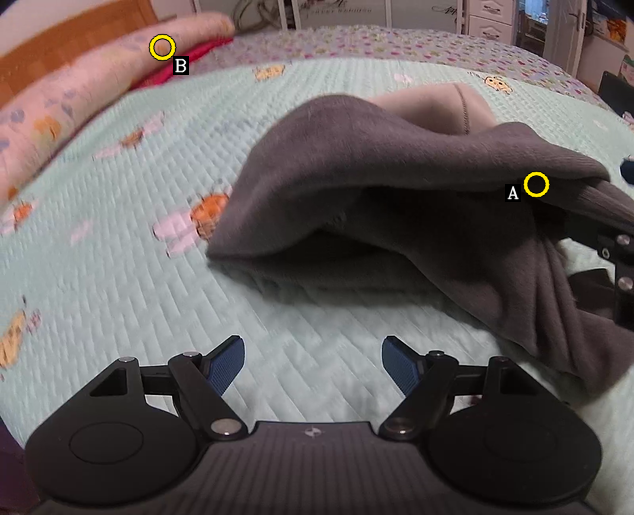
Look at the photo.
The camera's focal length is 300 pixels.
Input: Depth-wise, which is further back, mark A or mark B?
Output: mark B
